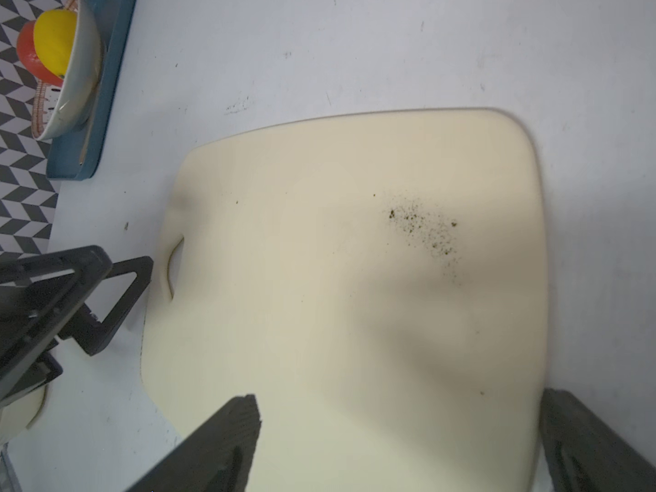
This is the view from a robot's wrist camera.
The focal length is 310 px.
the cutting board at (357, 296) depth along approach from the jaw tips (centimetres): 4.7
